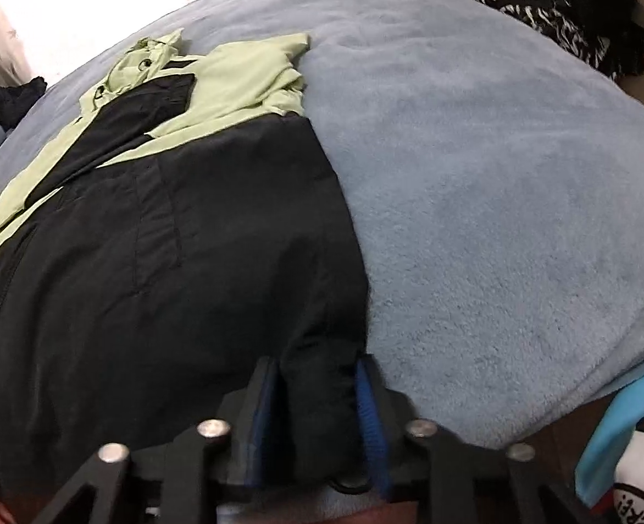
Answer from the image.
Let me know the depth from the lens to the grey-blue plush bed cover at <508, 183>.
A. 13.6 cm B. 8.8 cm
A.
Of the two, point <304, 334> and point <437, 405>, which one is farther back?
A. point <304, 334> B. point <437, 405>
A.
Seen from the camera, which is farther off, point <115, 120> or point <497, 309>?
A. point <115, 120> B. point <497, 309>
A.
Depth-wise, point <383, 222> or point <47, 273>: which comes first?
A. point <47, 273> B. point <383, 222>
B.
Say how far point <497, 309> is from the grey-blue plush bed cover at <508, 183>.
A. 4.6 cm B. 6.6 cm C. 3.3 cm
B.
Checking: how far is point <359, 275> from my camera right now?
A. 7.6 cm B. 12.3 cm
B.
